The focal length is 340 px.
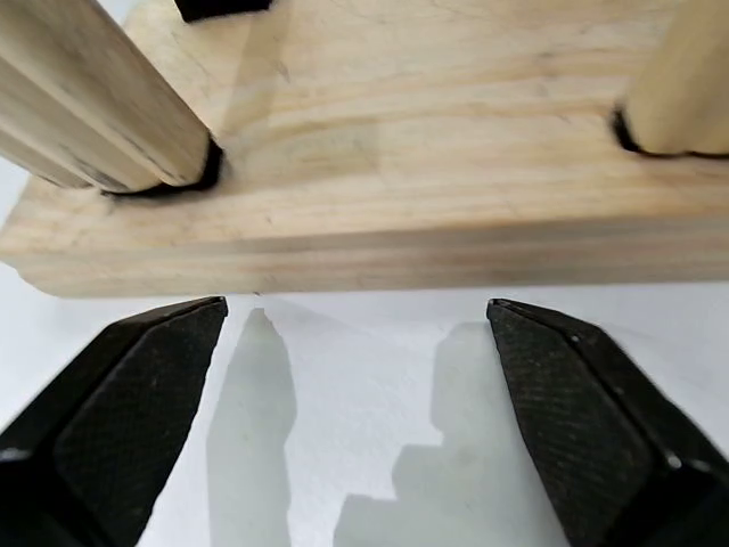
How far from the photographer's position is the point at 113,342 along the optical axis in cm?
6.6

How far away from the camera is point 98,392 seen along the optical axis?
2.42 inches

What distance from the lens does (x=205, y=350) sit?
9.4 centimetres

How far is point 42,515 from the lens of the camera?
0.067 m
